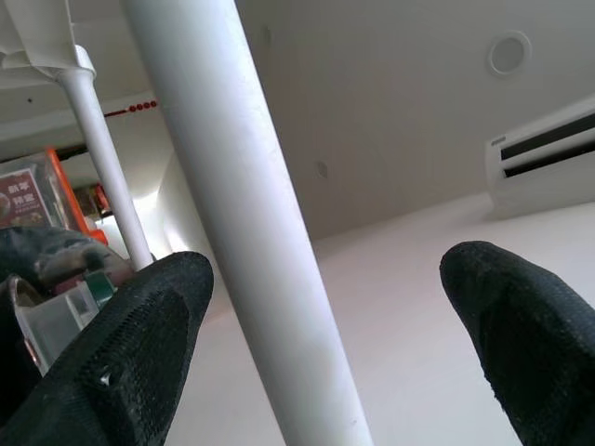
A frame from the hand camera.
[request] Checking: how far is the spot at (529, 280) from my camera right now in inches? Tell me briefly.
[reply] It's about 2.8 in away.
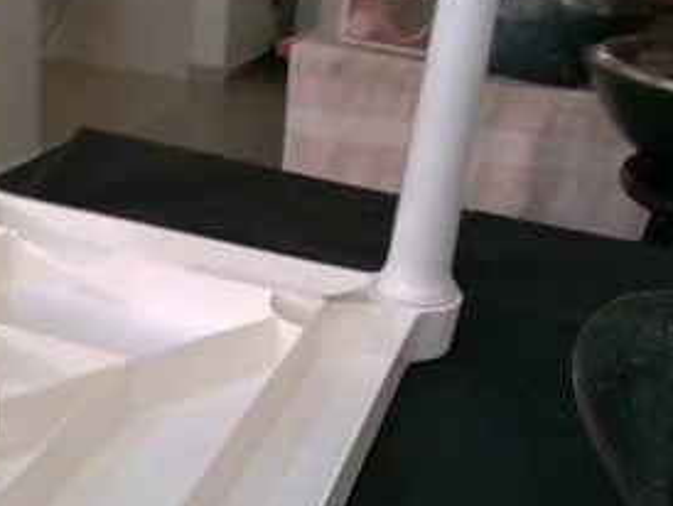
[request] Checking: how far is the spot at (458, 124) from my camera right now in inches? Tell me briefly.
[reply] It's about 21.5 in away.
